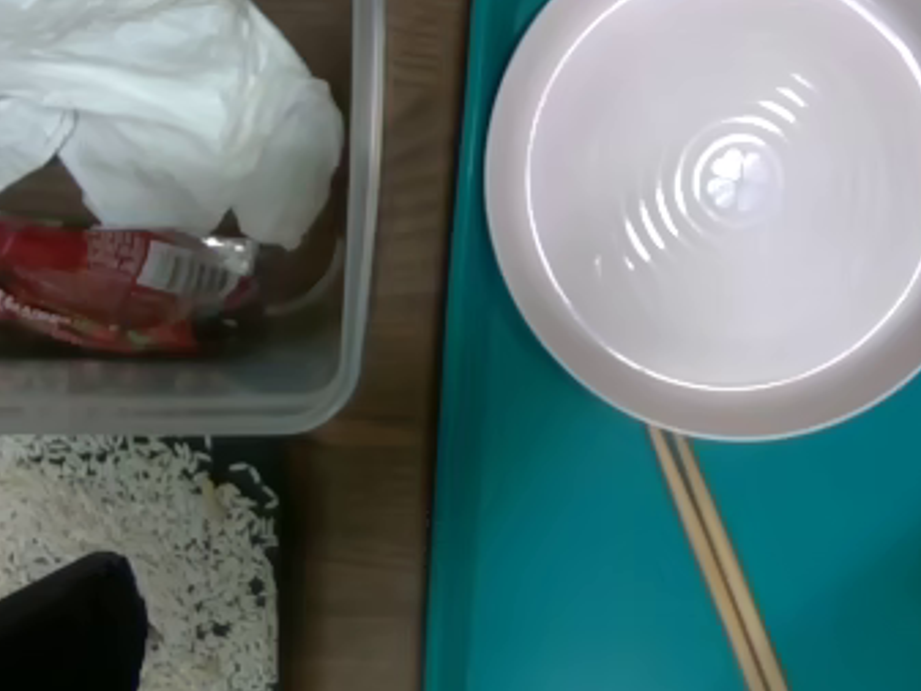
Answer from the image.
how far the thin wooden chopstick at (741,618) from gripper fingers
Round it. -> 28cm
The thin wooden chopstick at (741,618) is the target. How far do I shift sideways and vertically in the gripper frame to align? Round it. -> Right by 7cm; down by 20cm
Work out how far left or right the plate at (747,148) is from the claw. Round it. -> Right by 6cm
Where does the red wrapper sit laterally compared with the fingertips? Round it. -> Left by 16cm
